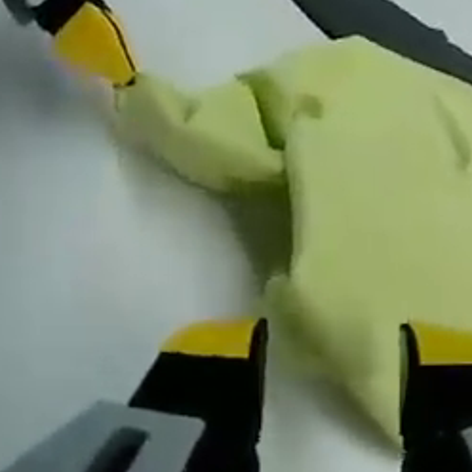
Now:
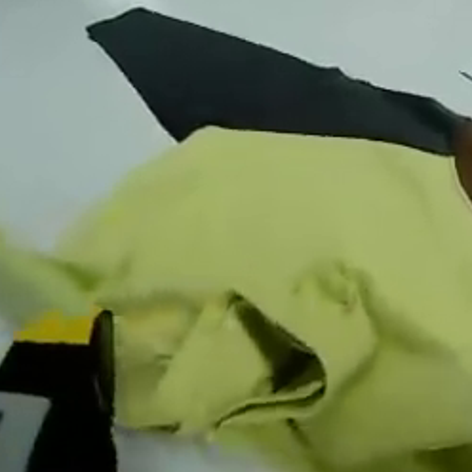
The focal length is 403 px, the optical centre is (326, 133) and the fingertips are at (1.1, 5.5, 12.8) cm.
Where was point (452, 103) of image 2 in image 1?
out of view
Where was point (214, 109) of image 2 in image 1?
[353, 26]
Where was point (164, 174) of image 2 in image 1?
[327, 59]
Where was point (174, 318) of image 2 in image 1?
[339, 161]
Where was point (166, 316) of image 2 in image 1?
[333, 159]
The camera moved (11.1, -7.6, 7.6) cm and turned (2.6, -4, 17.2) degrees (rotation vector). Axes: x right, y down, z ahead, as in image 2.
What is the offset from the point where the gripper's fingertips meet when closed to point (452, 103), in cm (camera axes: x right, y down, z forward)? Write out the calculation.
In image 1: out of view, so can't triangulate
Depth ≈ 32.1 cm
Right of the camera ≈ 10.4 cm
Down from the camera ≈ -2.4 cm
From the fingertips = (right, down, depth) - fingertips = (10.4, -2.4, 32.1) - (1.1, 5.5, 12.8) = (9.3, -7.9, 19.3) cm
Is that point where the fingertips would close? no
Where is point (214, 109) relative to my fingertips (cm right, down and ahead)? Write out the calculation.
In image 1: (353, 26)
Lens distortion: small
Corrected for the turn = (353, 26) rotated by (-2.6, 4, -17.2) degrees = (351, 37)
Parallax in x = 351 - 214 = 137 px
Pixels from centre = 351 - 326 = 25 px
Depth = (focal length * move right - pixels from centre * move ahead) / parallax = (403 * 11.1 - 25 * 7.6) / 137 = (4473.3 - 190) / 137 = 4283.3 / 137 = 31.3 cm
Right of the camera ≈ -9.0 cm
Down from the camera ≈ -1.9 cm
From the fingertips = (right, down, depth) - fingertips = (-9.0, -1.9, 31.3) - (1.1, 5.5, 12.8) = (-10.1, -7.4, 18.5) cm
Is that point where the fingertips would close? no
